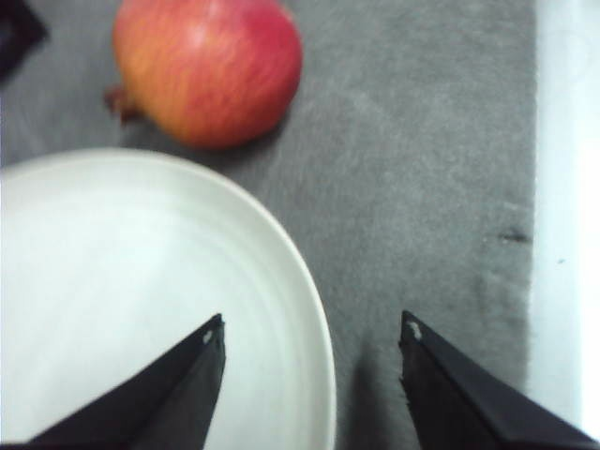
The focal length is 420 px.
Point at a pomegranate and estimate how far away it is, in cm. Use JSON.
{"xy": [209, 67], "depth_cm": 16.2}
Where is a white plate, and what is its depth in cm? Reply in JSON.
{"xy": [129, 244], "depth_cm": 19.3}
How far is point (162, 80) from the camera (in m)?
0.163
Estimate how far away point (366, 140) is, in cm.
20.8
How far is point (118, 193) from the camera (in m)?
0.205
